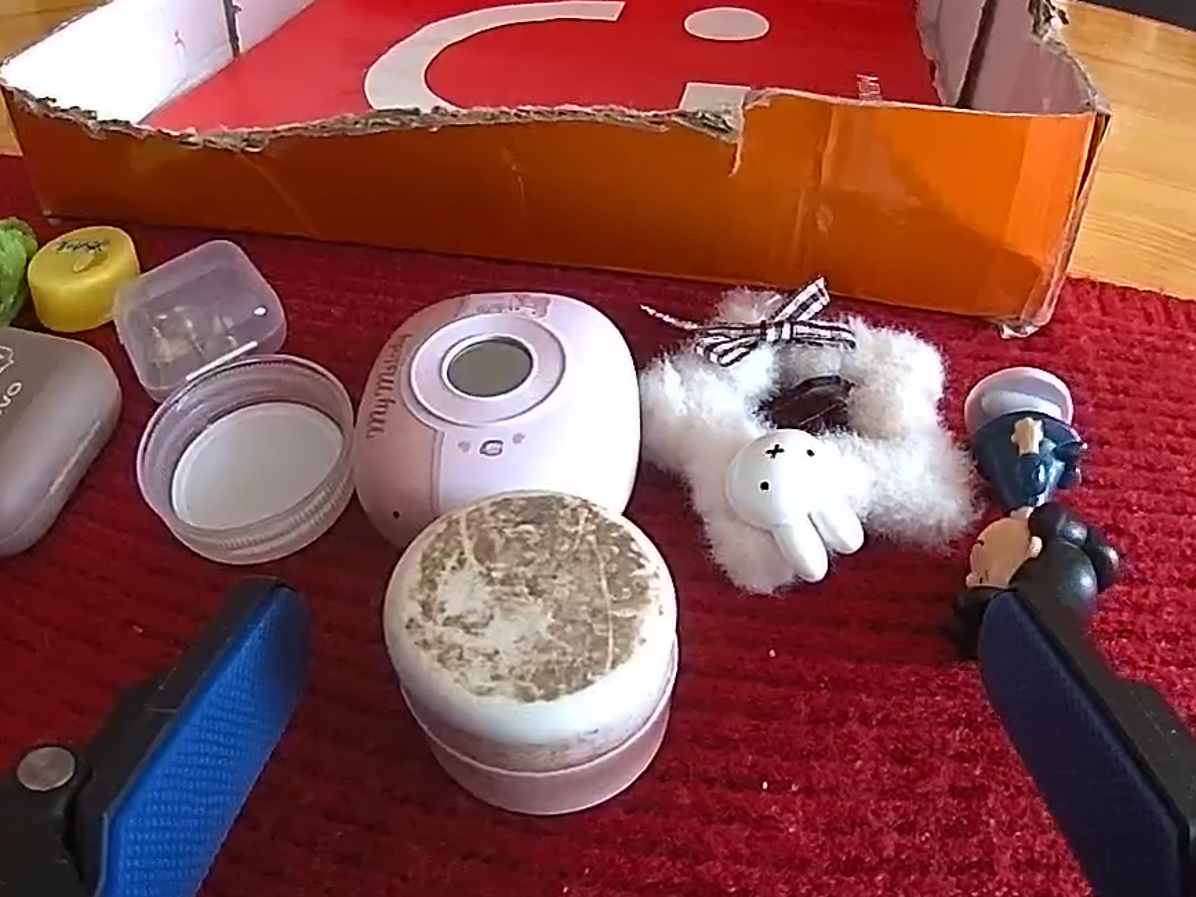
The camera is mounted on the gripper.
Question: If you convert top-origin pixel y to y-up coordinates using y' = height - y, which has the larger y', the policeman figurine or the round cream jar?
Answer: The policeman figurine

Question: Treating the image as a 2D array with row 0 at the bottom, is the policeman figurine in a higher-numbered row than the round cream jar?
Answer: Yes

Question: In the camera image, is it false that the round cream jar isn't on the policeman figurine's left?
Answer: Yes

Question: If a person looks straight into the lens, is the round cream jar on their right side relative to the policeman figurine?
Answer: Yes

